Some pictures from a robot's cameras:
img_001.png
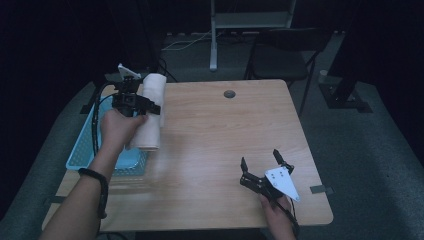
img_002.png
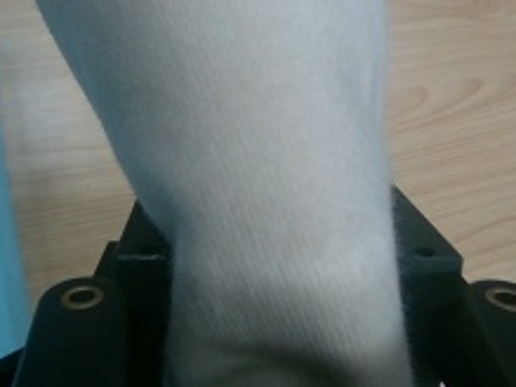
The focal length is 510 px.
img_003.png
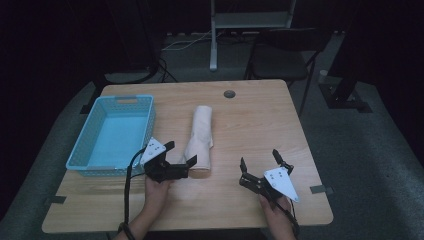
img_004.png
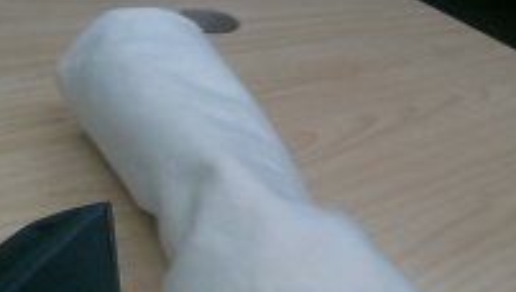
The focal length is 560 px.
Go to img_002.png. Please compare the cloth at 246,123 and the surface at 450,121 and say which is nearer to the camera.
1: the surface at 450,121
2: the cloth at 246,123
2
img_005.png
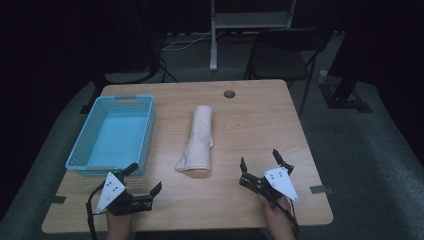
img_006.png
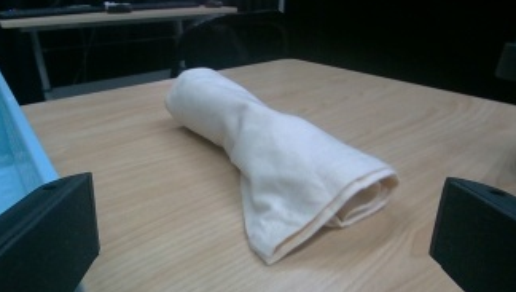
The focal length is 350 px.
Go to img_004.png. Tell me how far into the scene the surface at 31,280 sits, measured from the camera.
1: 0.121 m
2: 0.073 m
2
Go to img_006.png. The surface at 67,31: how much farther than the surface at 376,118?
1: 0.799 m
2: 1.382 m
2
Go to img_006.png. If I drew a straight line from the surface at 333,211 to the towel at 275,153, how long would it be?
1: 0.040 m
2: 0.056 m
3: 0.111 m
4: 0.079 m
2
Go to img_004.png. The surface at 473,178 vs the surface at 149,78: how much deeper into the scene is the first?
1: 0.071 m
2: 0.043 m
1
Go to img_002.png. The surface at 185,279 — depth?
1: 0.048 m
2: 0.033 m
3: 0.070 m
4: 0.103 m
3
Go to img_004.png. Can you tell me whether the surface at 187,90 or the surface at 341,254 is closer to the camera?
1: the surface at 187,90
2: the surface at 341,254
2
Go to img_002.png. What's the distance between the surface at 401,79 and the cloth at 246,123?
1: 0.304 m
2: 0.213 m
1
